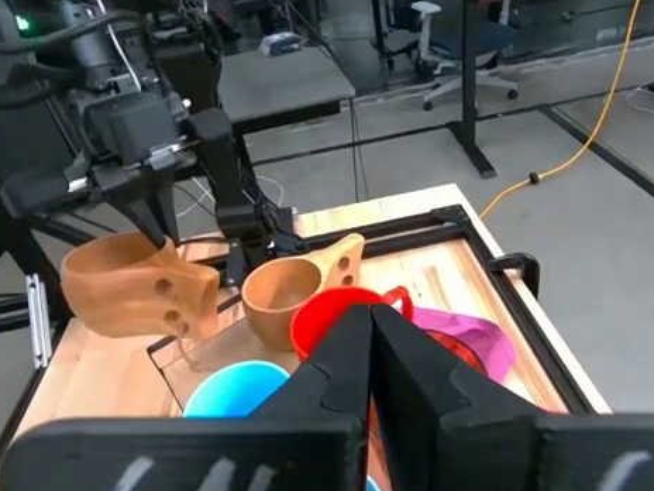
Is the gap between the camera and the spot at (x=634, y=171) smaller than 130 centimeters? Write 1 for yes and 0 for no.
0
